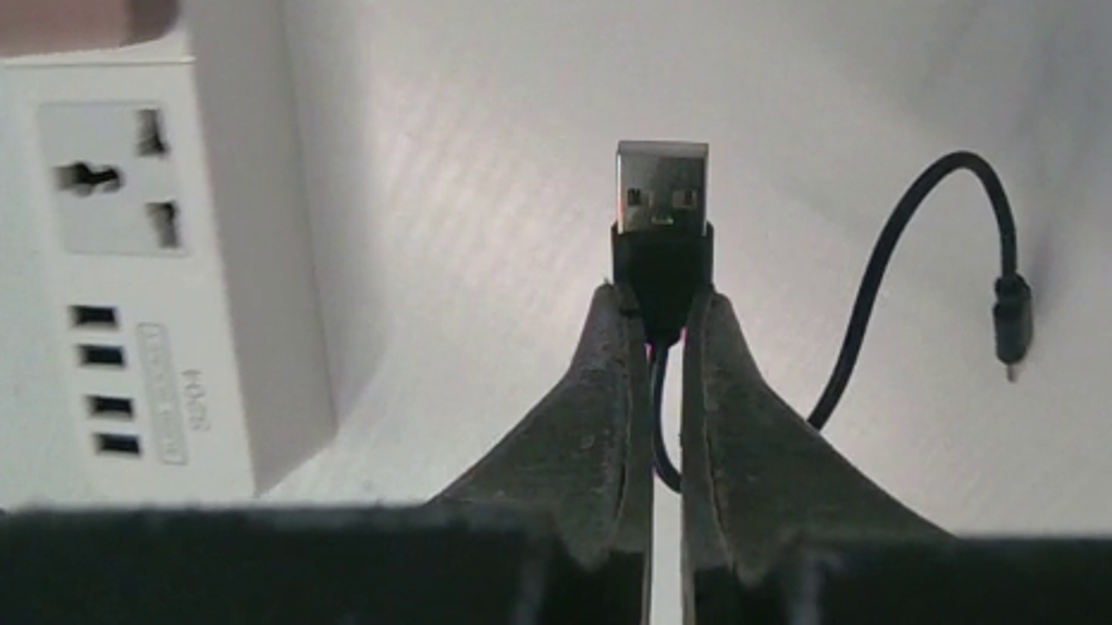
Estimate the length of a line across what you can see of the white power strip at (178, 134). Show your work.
Real size ≈ 5.5 cm
Opposite edges: (28, 154), (293, 120)
Size in pixels = √((293 − 28)² + (154 − 120)²) = 267 px
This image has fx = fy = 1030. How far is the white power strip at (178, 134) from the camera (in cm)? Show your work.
Distance = focal length × real size / size in pixels = 1030 × 5.5 / 267 = 21.2 cm
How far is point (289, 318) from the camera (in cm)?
23.6
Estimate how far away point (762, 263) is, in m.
0.216
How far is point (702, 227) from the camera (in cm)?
13.8
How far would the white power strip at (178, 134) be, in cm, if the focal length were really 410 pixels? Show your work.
Distance = focal length × real size / size in pixels = 410 × 5.5 / 267 = 8.4 cm
